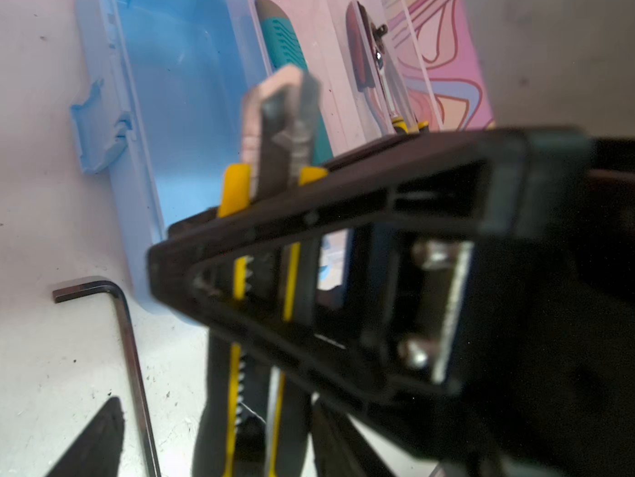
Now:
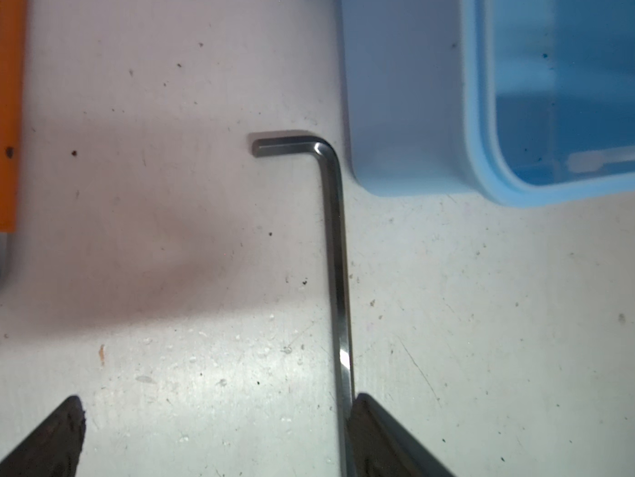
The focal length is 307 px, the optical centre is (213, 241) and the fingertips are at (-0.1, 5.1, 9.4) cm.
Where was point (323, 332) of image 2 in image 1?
[131, 431]
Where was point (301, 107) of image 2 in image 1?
[93, 259]
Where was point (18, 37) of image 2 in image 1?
out of view
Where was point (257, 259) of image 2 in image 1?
[64, 385]
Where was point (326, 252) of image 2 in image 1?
[125, 364]
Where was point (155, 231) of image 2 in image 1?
out of view
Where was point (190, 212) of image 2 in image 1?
out of view
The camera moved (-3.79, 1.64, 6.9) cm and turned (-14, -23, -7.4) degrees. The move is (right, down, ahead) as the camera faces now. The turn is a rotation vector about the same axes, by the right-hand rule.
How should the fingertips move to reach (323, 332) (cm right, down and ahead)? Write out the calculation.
Match in image 1: (131, 431)
Lens distortion: small
Without the rotation = (131, 431) rotated by (14, 23, 7.4) degrees = (242, 332)
Disparity in x = 242 - 323 = -81 px
Pixels from centre = 242 - 213 = 29 px
Depth = (focal length × move right - pixels from centre × move ahead) / disparity = (307 × (-3.79) - 29 × 6.9) / (-81) = (-1163.53 - 200.1) / (-81) = -1363.63 / (-81) = 16.8 cm
Right of the camera ≈ 6.0 cm
Down from the camera ≈ 4.6 cm
From the fingertips = (right, down, depth) - fingertips = (6.0, 4.6, 16.8) - (-0.1, 5.1, 9.4) = (6.1, -0.5, 7.4) cm
Between the fingers? no
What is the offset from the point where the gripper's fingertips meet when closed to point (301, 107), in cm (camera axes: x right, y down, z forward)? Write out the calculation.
Match in image 1: (93, 259)
Lens distortion: small
Without the rotation = (93, 259) rotated by (14, 23, 7.4) degrees = (225, 177)
Disparity in x = 225 - 301 = -76 px
Pixels from centre = 225 - 213 = 12 px
Depth = (focal length × move right - pixels from centre × move ahead) / disparity = (307 × (-3.79) - 12 × 6.9) / (-76) = (-1163.53 - 82.8) / (-76) = -1246.33 / (-76) = 16.4 cm
Right of the camera ≈ 4.6 cm
Down from the camera ≈ -6.7 cm
From the fingertips = (right, down, depth) - fingertips = (4.6, -6.7, 16.4) - (-0.1, 5.1, 9.4) = (4.7, -11.8, 7.0) cm
Between the fingers? no
